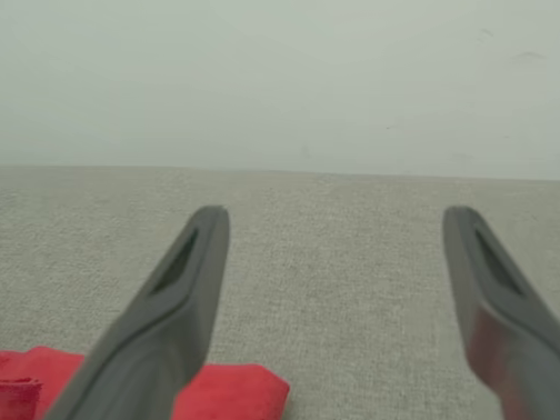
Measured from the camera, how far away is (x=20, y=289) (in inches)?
14.45

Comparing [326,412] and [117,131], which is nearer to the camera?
[326,412]

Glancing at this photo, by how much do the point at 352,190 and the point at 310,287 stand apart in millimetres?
149

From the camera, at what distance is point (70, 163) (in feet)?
2.655

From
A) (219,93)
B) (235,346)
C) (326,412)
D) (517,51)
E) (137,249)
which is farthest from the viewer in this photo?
(219,93)

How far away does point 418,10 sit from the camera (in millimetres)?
601

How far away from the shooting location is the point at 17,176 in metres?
0.569

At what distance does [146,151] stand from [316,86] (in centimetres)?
26.0

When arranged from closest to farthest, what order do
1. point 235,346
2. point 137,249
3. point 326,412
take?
point 326,412 < point 235,346 < point 137,249

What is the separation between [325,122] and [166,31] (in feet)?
0.747

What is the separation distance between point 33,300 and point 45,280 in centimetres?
2.2

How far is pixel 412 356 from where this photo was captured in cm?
28.2

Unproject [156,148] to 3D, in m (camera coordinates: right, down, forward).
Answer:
(-0.169, -0.086, 0.761)

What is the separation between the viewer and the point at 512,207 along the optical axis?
418 mm

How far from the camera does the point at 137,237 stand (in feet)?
1.359

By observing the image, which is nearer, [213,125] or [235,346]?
[235,346]

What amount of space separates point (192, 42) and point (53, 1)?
0.186m

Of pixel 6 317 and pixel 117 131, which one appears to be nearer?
pixel 6 317

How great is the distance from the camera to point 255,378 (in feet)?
0.830

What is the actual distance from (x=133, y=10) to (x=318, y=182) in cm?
36.4

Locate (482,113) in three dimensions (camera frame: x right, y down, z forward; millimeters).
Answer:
(245, -117, 636)

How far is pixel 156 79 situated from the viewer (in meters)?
0.717

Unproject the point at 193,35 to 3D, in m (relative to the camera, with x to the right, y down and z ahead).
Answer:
(-0.106, -0.218, 0.678)
